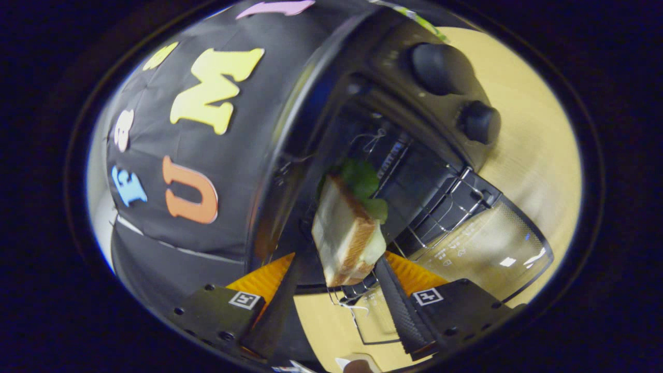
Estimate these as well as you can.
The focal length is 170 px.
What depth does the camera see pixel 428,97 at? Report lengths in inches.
2.6 inches

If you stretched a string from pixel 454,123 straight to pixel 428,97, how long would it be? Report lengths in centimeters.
3.2 centimeters

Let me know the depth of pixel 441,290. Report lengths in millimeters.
62 millimeters

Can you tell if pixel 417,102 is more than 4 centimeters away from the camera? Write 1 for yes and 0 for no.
1

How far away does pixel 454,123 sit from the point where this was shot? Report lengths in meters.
0.080 meters

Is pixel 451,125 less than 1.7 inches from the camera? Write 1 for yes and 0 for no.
0

